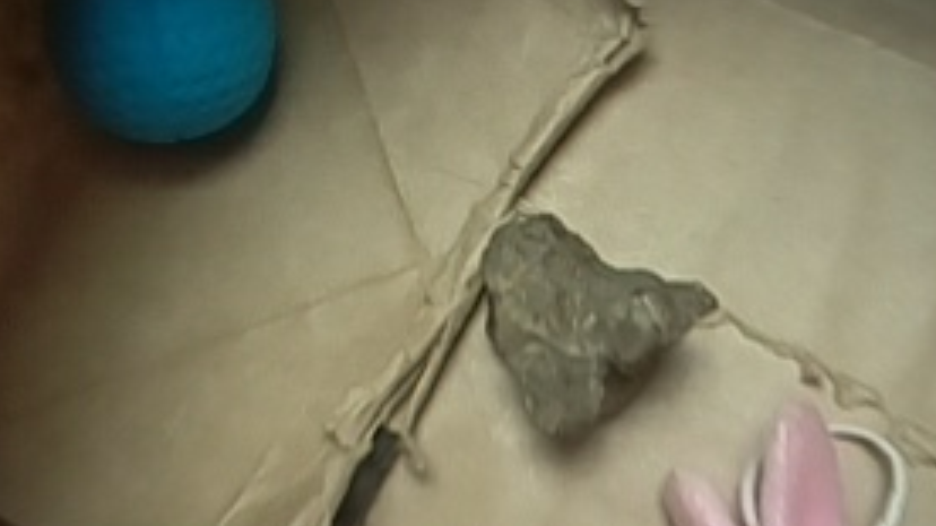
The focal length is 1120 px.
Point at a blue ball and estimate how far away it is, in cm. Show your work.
Location: (164, 32)
Opposite edges: (52, 25), (273, 25)
Size in the image = 273 - 52 = 221 px
True size ≈ 3.7 cm
Depth = focal length × true size / size in the image = 1120 × 3.7 / 221 = 18.8 cm
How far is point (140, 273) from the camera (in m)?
0.211
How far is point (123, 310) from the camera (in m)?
0.210
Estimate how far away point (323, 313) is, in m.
0.207
